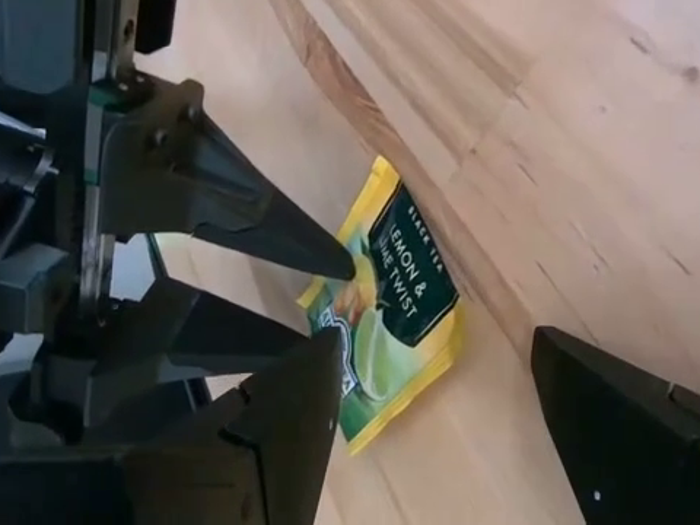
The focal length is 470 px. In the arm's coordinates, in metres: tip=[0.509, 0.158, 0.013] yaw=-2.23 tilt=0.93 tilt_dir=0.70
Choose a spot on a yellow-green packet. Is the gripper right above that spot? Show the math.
Yellow-green packet: at (394, 308)
Where the gripper would land: (478, 335)
Offset right in the picture ≈ -0.031 m
Offset up in the picture ≈ 0.000 m
Picture right, in the arm's axes = (cos(yaw), sin(yaw)) = (cos(-2.23), sin(-2.23)) = (-0.612, -0.790)
Picture up, in the arm's axes = (-sin(yaw), cos(yaw)) = (0.790, -0.612)
Move = offset right · picture right + offset up · picture up = -0.031 · (-0.612, -0.790) + 0.000 · (0.790, -0.612) = (0.019, 0.024) m
Target = tip + move = (0.509, 0.158) + (0.019, 0.024) = (0.528, 0.182) m
Distance to move = √(0.019² + 0.024²) = 0.031 m
Lined up (within 0.02 m)? 0.031 ≥ 0.02, so no
